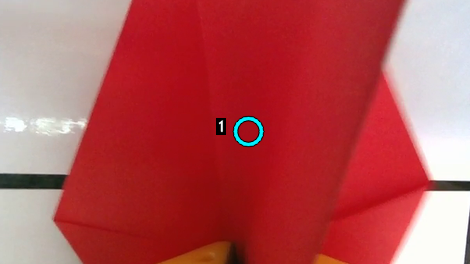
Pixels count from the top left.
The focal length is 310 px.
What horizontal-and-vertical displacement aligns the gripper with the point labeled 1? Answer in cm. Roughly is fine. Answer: 0 cm to the right, 4 cm up
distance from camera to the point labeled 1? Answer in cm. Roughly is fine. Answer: 8 cm
